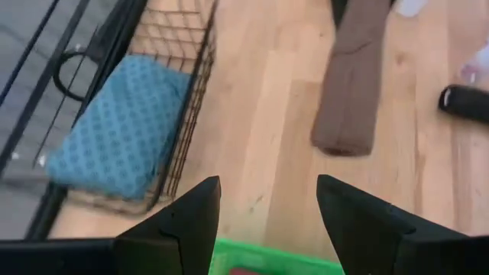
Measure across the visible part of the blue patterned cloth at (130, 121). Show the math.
Actual span: about 19.3 cm
Endpoints: (88, 188), (165, 67)
Apparent span = sqrt((165 - 88)^2 + (188 - 67)^2) = 143 px
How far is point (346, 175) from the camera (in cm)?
34.7
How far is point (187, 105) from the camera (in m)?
0.374
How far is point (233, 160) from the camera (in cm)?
36.6
